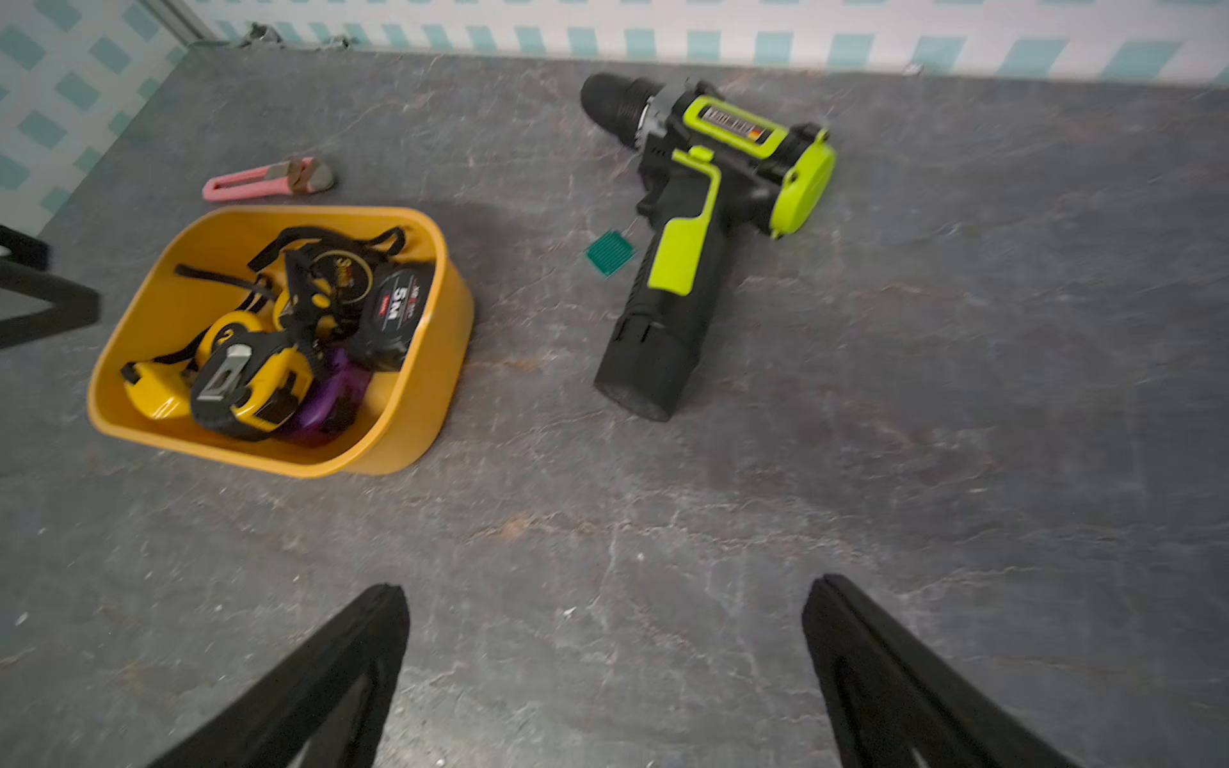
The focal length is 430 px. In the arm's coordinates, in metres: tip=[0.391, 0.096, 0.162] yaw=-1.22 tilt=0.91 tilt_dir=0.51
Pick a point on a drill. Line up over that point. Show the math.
Drill: at (731, 169)
Spot straight below the gripper: (661, 599)
Offset right in the picture ≈ 0.058 m
Offset up in the picture ≈ 0.226 m
Picture right, in the arm's axes = (cos(yaw), sin(yaw)) = (cos(-1.22), sin(-1.22)) = (0.344, -0.939)
Picture up, in the arm's axes = (-sin(yaw), cos(yaw)) = (0.939, 0.344)
Move = offset right × picture right + offset up × picture up = 0.058 × (0.344, -0.939) + 0.226 × (0.939, 0.344) = (0.232, 0.023) m
New position = tip + move = (0.391, 0.096) + (0.232, 0.023) = (0.623, 0.119) m
Distance to move = √(0.232² + 0.023²) = 0.233 m
Lined up to begin with (within 0.02 m)? 0.233 ≥ 0.02, so no
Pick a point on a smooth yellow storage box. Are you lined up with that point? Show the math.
Smooth yellow storage box: at (173, 310)
Spot straight below the gripper: (661, 599)
Offset right in the picture ≈ -0.363 m
Offset up in the picture ≈ 0.181 m
Picture right, in the arm's axes = (cos(yaw), sin(yaw)) = (cos(-1.22), sin(-1.22)) = (0.344, -0.939)
Picture up, in the arm's axes = (-sin(yaw), cos(yaw)) = (0.939, 0.344)
Move = offset right × picture right + offset up × picture up = -0.363 × (0.344, -0.939) + 0.181 × (0.939, 0.344) = (0.045, 0.403) m
New position = tip + move = (0.391, 0.096) + (0.045, 0.403) = (0.436, 0.499) m
Distance to move = √(0.045² + 0.403²) = 0.406 m
Lined up (within 0.02 m)? 0.406 ≥ 0.02, so no
